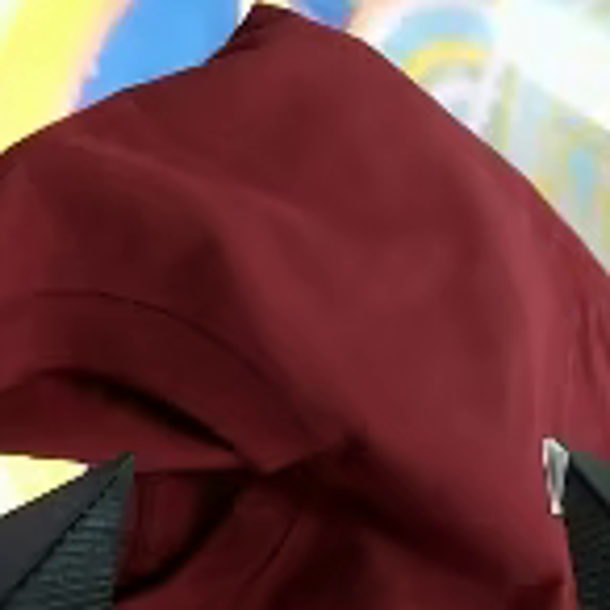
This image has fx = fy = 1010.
- Need depth of the point at (64,85) from the camera. Measure in mm.
= 322
- Need the closer of the point at (566,10) and the point at (102,43) to the camera.
= point at (102,43)
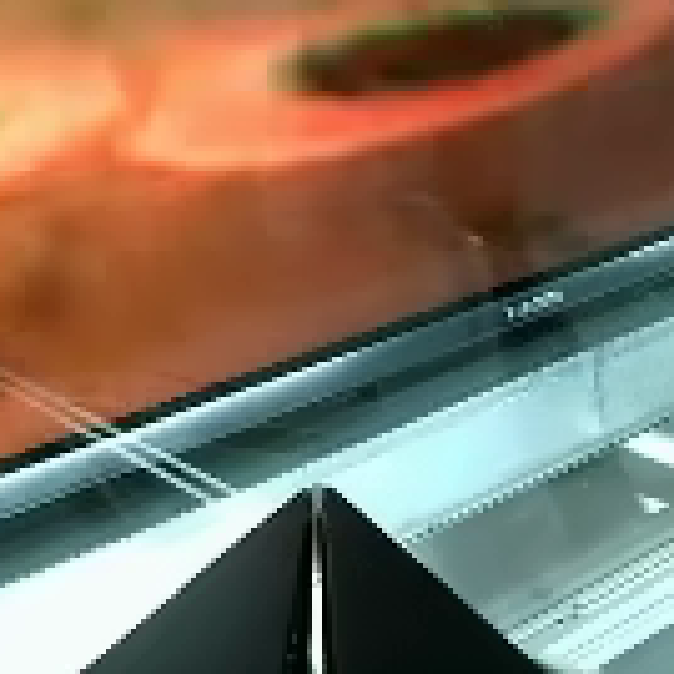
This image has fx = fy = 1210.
- Need depth of the point at (223,52) from the camera. Measure in mm.
= 359
- Need the closer of the point at (233,359) and the point at (641,455) to the camera.
= point at (233,359)
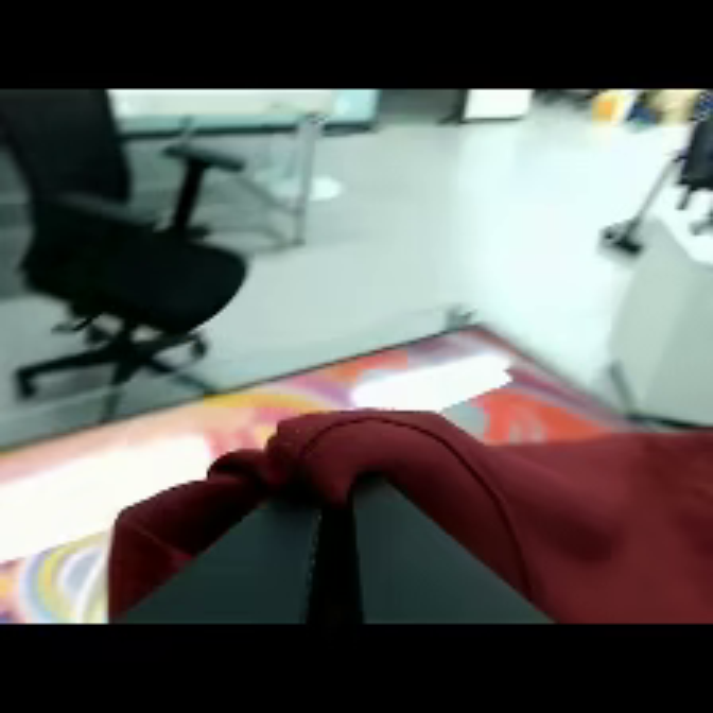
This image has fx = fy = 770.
- Need depth of the point at (329,358) from the camera. Measure in mm.
= 1389
- Need the closer of the point at (208,421) and the point at (421,377) to the camera.
= point at (208,421)
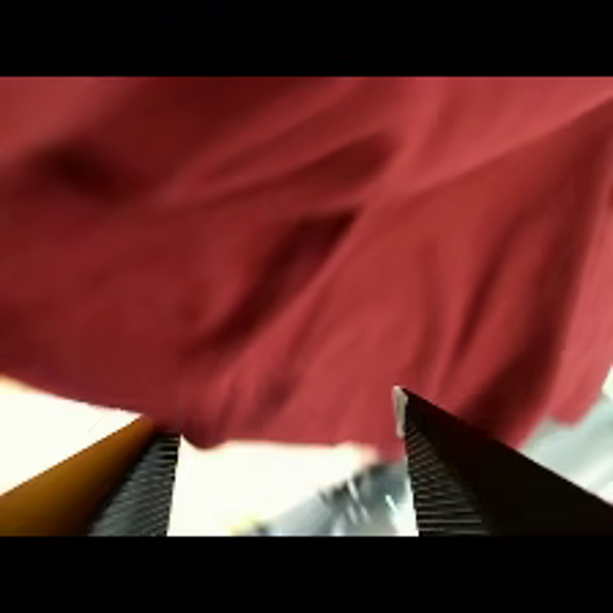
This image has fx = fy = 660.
- Need depth of the point at (606,439) from the camera. Measure in mm.
= 442
